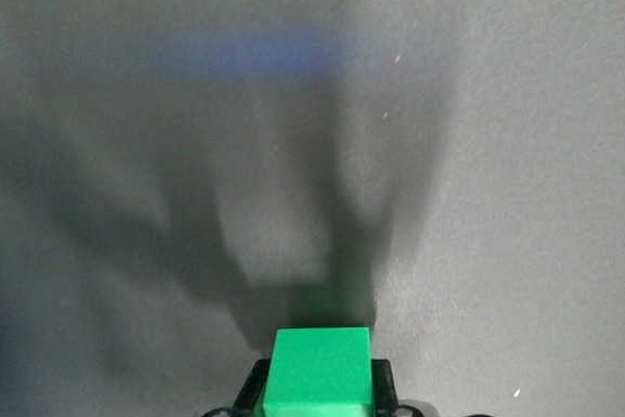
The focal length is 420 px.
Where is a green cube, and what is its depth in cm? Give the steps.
Pixel: (318, 394)
Edges: (264, 399), (371, 396)
Size in the image = √((371 − 264)² + (399 − 396)²) = 107 px
Real size ≈ 3.2 cm
Distance = focal length × real size ÷ size in the image = 420 × 3.2 ÷ 107 = 12.6 cm
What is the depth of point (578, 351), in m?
0.178
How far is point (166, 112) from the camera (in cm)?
11.9
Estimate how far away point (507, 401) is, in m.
0.193
